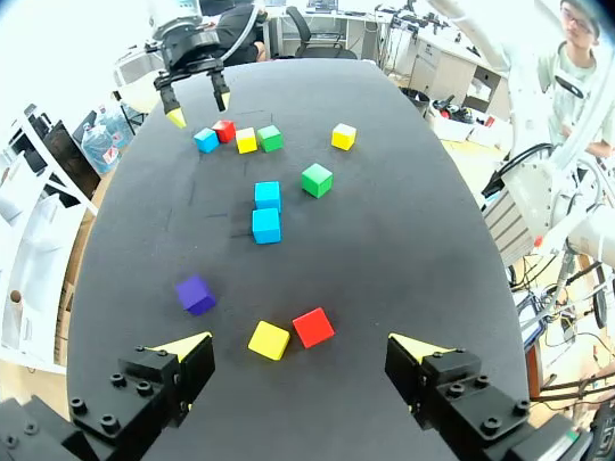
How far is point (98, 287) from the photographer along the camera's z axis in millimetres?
249

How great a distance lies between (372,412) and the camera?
18.7cm

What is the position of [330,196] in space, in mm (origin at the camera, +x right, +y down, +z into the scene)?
(32, -48, 331)

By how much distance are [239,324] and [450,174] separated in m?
0.408

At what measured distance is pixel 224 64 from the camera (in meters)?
1.506

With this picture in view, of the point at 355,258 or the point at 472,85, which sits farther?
the point at 472,85

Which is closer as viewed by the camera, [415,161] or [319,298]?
[319,298]

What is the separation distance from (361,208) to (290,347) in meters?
0.199

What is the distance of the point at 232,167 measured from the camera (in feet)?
1.192

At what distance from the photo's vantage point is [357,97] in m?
0.495

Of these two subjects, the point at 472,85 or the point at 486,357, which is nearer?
the point at 486,357

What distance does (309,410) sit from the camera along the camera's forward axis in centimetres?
19.1

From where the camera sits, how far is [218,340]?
22.8 cm

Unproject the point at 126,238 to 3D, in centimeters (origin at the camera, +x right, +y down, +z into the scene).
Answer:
(-27.7, 0.6, 29.4)

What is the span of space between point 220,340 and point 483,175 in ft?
6.716

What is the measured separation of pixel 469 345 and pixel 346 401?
16.5 cm

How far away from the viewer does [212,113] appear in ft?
1.522

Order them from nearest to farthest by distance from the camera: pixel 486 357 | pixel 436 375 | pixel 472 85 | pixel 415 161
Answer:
pixel 436 375 < pixel 486 357 < pixel 415 161 < pixel 472 85

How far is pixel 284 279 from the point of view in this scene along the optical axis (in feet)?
0.876

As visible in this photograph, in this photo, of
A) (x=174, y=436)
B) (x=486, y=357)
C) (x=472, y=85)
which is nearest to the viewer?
(x=174, y=436)

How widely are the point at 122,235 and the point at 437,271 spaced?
0.463m

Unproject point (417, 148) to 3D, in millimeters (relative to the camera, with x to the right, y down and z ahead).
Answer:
(206, -157, 400)

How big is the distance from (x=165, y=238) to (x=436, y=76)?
6.790 feet
